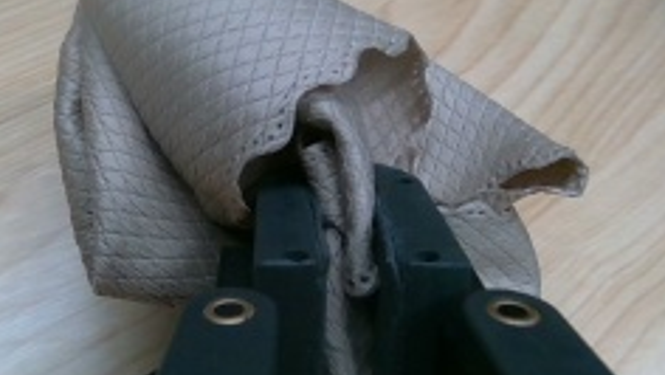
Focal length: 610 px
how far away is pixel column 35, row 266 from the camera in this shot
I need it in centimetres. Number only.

13.2

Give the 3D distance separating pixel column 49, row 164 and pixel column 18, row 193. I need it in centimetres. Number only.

1.0

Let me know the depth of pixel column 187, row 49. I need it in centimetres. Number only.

8.9

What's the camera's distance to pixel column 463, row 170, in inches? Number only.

4.7

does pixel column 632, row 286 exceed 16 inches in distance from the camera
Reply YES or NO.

NO

